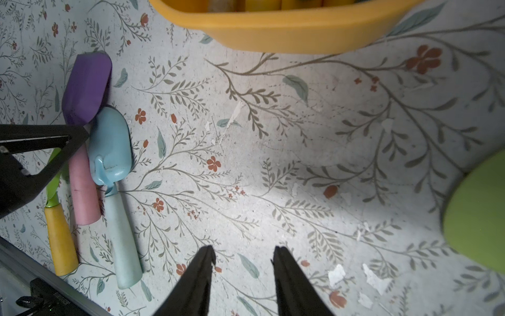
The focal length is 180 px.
### Would you need to subtract from the pink handle at (82, 191)'s x-coordinate to reach the centre's x?
no

### Would a small rightward shift of the gripper, as seen by the wrist camera, take it away from or toward the pink handle at (82, 191)?
away from

